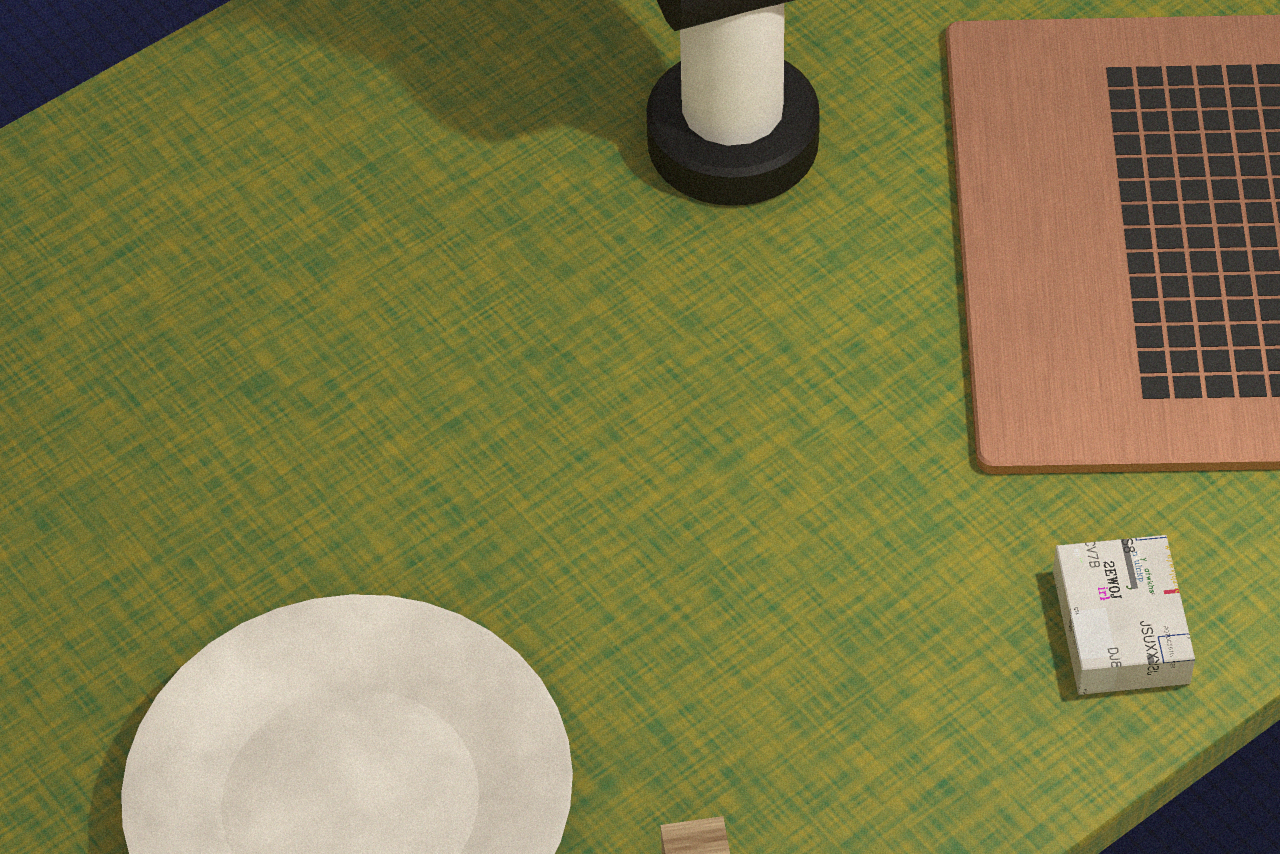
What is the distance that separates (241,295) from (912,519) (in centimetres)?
44.0

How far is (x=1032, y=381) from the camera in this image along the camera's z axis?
6.623ft

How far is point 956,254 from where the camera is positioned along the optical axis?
2093 mm

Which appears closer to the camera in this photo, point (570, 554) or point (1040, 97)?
point (570, 554)

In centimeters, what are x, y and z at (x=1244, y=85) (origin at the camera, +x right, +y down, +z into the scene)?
(38.3, -21.6, 215.3)

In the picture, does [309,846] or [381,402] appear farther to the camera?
[381,402]

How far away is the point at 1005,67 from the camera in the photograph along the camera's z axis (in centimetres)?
216.7

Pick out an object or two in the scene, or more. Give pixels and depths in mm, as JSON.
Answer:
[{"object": "box", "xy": [1123, 615], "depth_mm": 1901}]

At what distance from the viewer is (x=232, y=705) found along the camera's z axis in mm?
1902

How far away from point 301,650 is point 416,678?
67 millimetres

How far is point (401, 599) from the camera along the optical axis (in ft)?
6.323

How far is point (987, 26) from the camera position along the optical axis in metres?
2.189

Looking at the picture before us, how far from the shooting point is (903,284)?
208.0 cm

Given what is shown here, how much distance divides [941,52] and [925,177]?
4.20 inches

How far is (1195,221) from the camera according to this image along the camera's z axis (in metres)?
2.087

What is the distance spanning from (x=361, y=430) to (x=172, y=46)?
0.342 metres

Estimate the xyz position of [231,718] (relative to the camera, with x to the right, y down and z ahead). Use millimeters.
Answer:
(-228, 163, 1899)

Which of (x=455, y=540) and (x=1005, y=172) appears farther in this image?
(x=1005, y=172)
